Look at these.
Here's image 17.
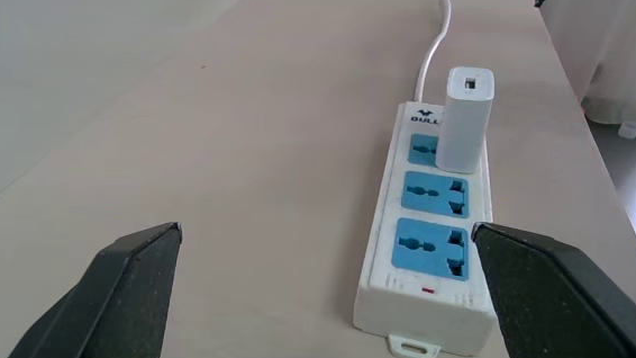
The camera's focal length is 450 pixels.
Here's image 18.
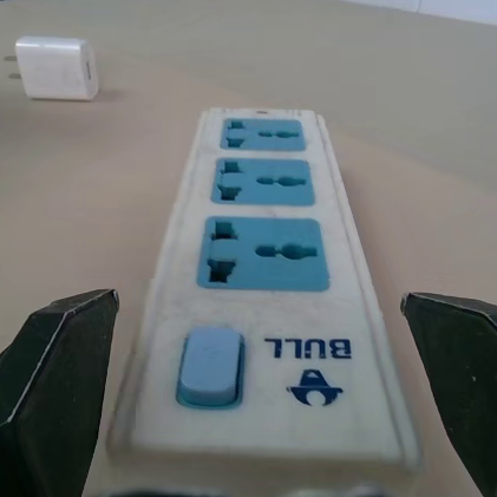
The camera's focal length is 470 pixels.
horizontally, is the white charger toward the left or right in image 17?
right
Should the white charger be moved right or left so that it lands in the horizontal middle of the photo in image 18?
right
